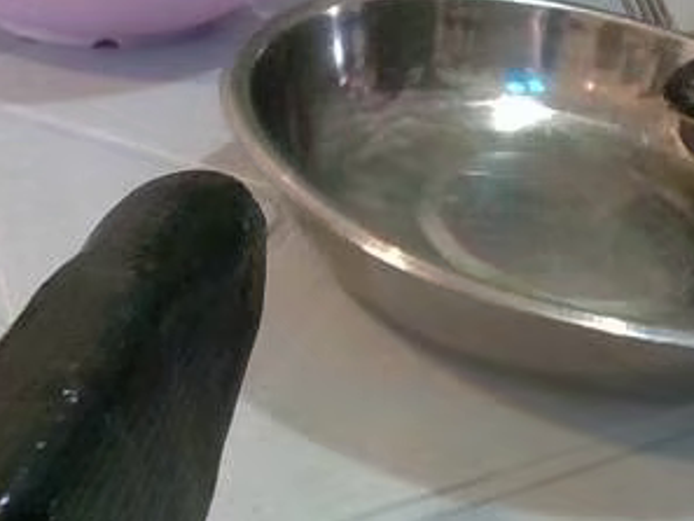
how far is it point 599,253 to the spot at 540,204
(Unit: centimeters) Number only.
2.3
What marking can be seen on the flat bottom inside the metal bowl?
A circular ring.
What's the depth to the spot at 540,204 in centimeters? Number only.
23.7
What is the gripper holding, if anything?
Nothing that can be seen.
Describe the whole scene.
A shiny, round metal bowl sits on a pale surface with thin lines across it, and a bright light reflects inside it. A dark, rounded finger-like shape reaches in from the lower left, and another dark tip shows at the right edge. Part of a pinkish-purple object is visible at the top left, and some thin prongs show at the top right.
